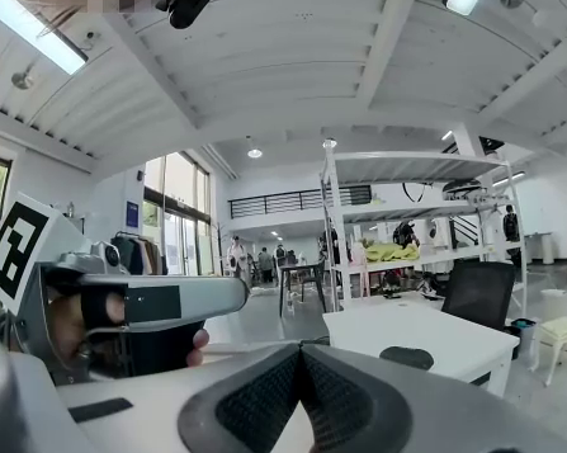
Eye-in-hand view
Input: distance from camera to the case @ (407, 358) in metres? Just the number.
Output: 0.41
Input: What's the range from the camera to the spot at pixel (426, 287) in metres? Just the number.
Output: 1.40
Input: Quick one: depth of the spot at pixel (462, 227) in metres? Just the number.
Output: 4.06
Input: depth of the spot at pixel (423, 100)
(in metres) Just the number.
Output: 1.89
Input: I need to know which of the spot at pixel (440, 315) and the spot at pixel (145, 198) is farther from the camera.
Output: spot at pixel (145, 198)
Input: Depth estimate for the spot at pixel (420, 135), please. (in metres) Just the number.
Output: 4.92
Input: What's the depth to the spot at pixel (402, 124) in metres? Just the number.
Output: 2.10
